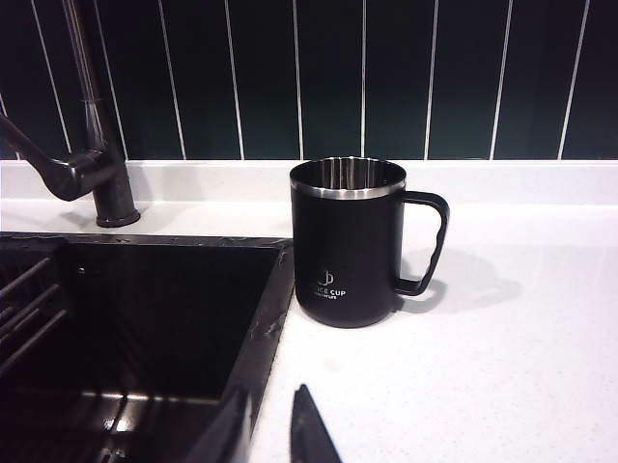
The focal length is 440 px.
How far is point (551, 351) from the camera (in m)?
0.30
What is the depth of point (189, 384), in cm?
52.0
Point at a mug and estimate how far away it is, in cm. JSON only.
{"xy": [349, 200], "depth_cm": 28.4}
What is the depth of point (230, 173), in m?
0.56
